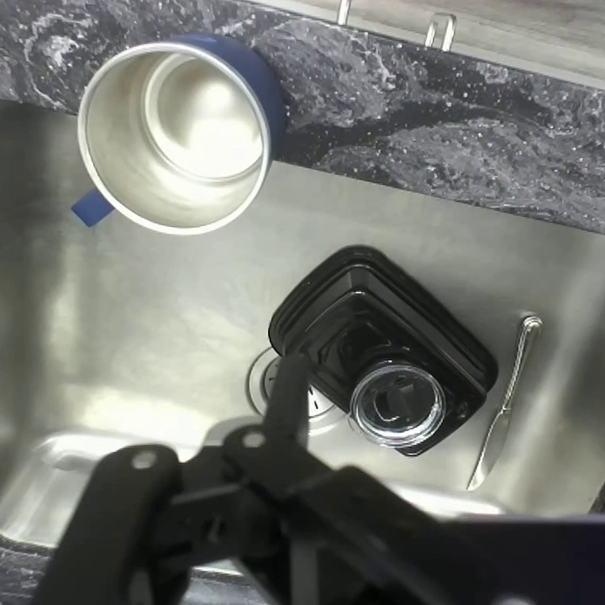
To hold on to the cup with a single half-width crop, which side should I cut away, left or right?
right
For the cup to come early in a sideways sweep across the picture, which side should the sweep start on, left or right?
left
